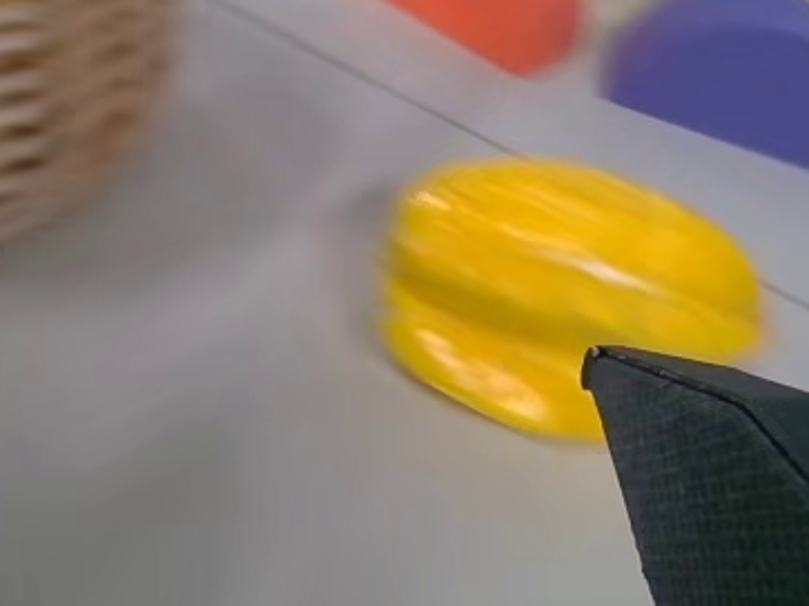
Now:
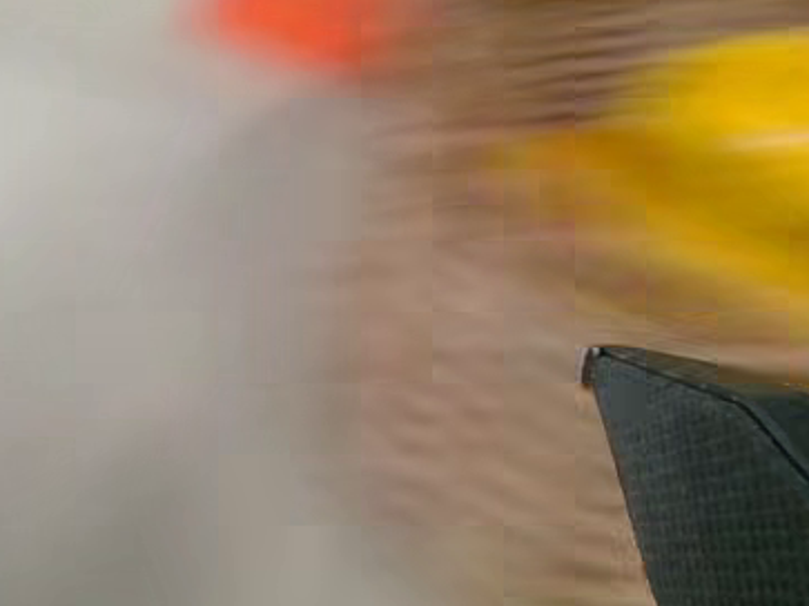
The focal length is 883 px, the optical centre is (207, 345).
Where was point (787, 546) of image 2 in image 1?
on the gripper
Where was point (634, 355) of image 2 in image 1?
on the gripper
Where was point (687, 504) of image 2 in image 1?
on the gripper
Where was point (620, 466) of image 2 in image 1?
on the gripper
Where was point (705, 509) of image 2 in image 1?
on the gripper
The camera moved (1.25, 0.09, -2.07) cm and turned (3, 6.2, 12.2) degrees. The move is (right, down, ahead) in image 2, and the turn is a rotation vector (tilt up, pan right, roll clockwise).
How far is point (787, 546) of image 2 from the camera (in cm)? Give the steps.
In image 1: it moves with the camera, so can't triangulate
Estimated depth ~ 6.8 cm
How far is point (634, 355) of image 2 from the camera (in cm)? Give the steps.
In image 1: it moves with the camera, so can't triangulate
Estimated depth ~ 9.5 cm
